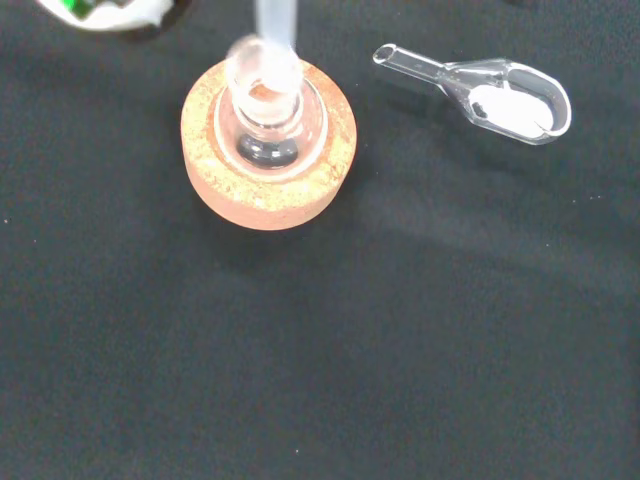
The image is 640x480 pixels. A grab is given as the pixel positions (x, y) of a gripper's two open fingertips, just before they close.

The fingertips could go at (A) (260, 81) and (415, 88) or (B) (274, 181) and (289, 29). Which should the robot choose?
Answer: B

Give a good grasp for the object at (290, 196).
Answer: [[181, 90], [360, 96]]

